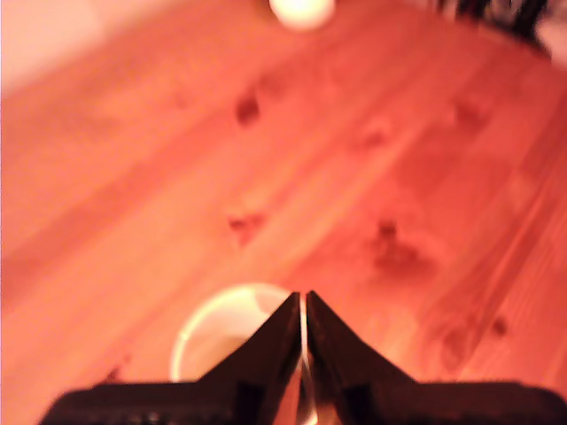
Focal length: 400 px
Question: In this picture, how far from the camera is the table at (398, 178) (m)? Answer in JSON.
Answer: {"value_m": 0.37}

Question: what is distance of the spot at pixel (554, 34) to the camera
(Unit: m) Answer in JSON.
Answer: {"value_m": 1.03}

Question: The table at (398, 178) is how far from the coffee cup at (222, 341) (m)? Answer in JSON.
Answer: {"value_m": 0.22}

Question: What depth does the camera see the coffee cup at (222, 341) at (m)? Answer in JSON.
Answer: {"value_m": 0.24}

